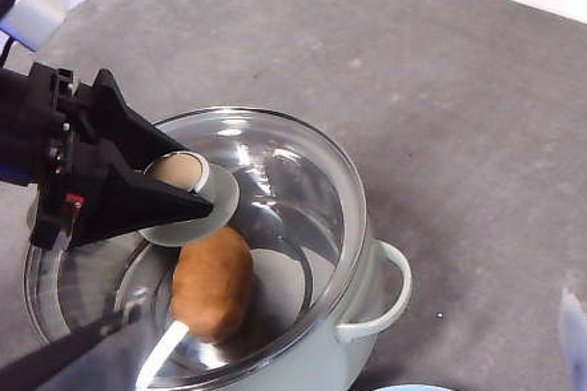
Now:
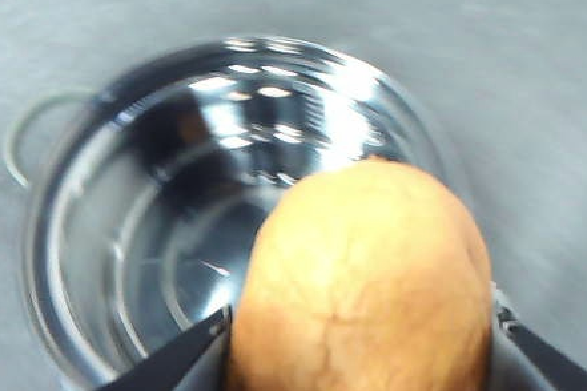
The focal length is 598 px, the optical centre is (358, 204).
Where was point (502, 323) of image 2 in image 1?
on the gripper
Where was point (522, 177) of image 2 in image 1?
[453, 211]
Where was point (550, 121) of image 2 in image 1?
[471, 167]
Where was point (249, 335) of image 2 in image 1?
moved
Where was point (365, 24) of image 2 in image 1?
[314, 125]
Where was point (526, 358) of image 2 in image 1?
on the gripper
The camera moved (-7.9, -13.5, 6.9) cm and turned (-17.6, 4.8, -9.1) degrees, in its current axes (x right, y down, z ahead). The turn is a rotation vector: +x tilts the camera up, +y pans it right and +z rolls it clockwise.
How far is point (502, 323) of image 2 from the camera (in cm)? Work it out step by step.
Same point in image 1: it moves with the camera, so can't triangulate
Depth ≈ 12.0 cm
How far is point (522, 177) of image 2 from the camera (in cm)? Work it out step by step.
Same point in image 1: (453, 211)
Lens distortion: small
Without the rotation = (453, 211) rotated by (17.6, -4.8, 9.1) degrees = (417, 35)
Parallax in y = 35 - 177 = -142 px
Pixels from centre = 35 - 204 = -169 px
Depth = (focal length × move down - pixels from centre × move ahead) / parallax = (598 × (-13.5) - (-169) × 6.9) / (-142) = (-8073 - (-1166.1)) / (-142) = -6906.9 / (-142) = 48.6 cm
